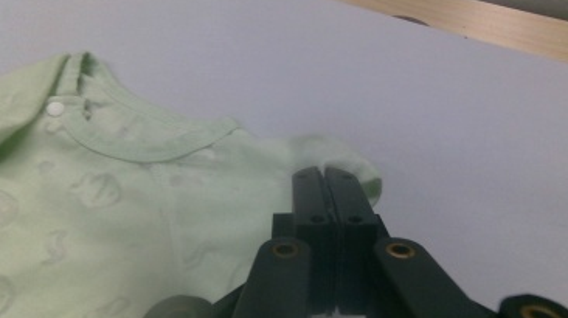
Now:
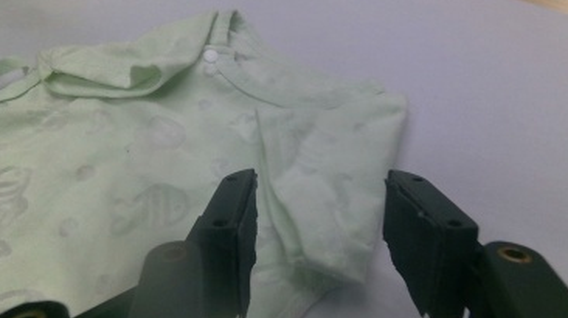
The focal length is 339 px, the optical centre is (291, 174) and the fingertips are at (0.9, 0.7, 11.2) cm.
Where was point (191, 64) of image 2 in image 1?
[29, 122]
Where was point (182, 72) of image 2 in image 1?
[18, 132]
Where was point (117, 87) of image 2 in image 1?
out of view
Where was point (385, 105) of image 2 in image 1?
[235, 147]
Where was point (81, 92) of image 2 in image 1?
out of view
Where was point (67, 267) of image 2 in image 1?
out of view
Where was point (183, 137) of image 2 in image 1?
[16, 210]
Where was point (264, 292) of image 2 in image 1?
out of view
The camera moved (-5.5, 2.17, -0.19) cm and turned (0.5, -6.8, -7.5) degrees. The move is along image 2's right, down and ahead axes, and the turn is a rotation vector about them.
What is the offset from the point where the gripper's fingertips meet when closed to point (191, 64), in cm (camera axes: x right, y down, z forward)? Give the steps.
Same point in image 1: (29, 122)
Lens distortion: small
Corrected for the turn = (29, 122) rotated by (-0.5, 6.8, 7.5) degrees = (96, 100)
Shift in x = 96 − 191 = -95 px
Pixels from centre = 96 − 291 = -195 px
Depth = (focal length × move right − pixels from centre × move ahead) / shift = (339 × (-5.5) − (-195) × (-0.19)) / (-95) = (-1864.5 − 37.05) / (-95) = -1901.55 / (-95) = 20.0 cm
Right of the camera = (x − centre x) × depth / focal length = (191 − 291) × 20.0 / 339 = -5.9 cm
Down from the camera = (y − centre y) × depth / focal length = (64 − 174) × 20.0 / 339 = -6.5 cm
Offset = (right, down, depth) − fingertips = (-5.9, -6.5, 20.0) − (0.9, 0.7, 11.2) = (-6.8, -7.2, 8.8) cm
If I closed now, would that point be between the fingertips? no
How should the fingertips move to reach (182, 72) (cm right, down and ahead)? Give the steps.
Same point in image 1: (18, 132)
Lens distortion: small
Corrected for the turn = (18, 132) rotated by (-0.5, 6.8, 7.5) degrees = (86, 108)
Shift in x = 86 − 182 = -96 px
Pixels from centre = 86 − 291 = -205 px
Depth = (focal length × move right − pixels from centre × move ahead) / shift = (339 × (-5.5) − (-205) × (-0.19)) / (-96) = (-1864.5 − 38.95) / (-96) = -1903.45 / (-96) = 19.8 cm
Right of the camera = (x − centre x) × depth / focal length = (182 − 291) × 19.8 / 339 = -6.4 cm
Down from the camera = (y − centre y) × depth / focal length = (72 − 174) × 19.8 / 339 = -6.0 cm
Offset = (right, down, depth) − fingertips = (-6.4, -6.0, 19.8) − (0.9, 0.7, 11.2) = (-7.3, -6.7, 8.6) cm
If I closed now, would that point be between the fingertips? no
